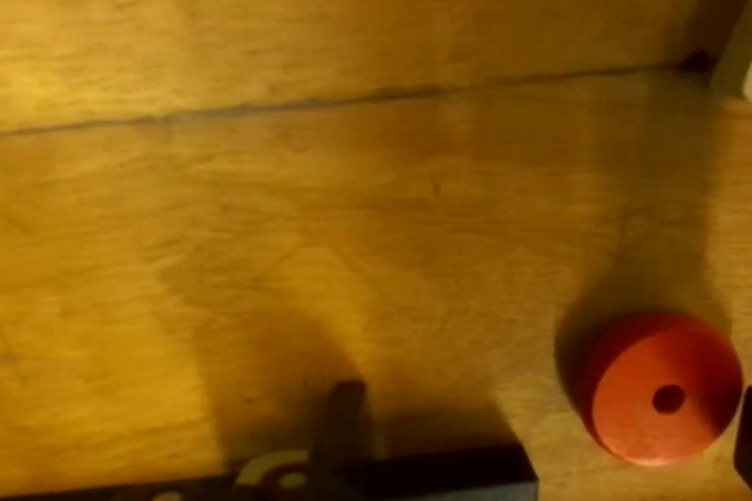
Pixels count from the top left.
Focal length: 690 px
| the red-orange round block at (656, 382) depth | 151 millimetres |
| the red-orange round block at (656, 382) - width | 37 millimetres |
